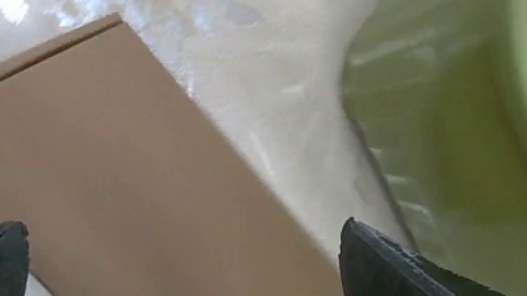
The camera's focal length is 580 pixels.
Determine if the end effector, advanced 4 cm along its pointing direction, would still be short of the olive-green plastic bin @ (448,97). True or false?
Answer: True.
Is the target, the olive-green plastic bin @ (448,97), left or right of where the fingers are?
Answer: right
